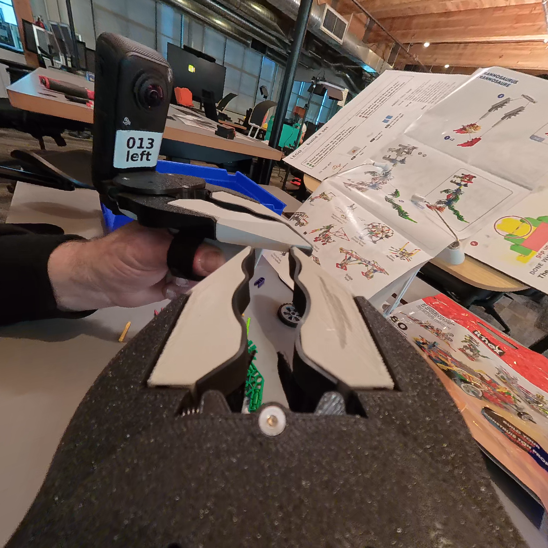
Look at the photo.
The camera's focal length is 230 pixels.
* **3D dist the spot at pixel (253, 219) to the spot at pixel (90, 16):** 7889 millimetres
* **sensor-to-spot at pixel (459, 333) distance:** 421 millimetres
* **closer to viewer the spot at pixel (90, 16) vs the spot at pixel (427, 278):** the spot at pixel (427, 278)
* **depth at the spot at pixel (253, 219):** 156 millimetres
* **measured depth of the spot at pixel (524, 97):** 300 millimetres
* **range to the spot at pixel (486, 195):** 274 millimetres
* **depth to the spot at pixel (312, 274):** 108 millimetres
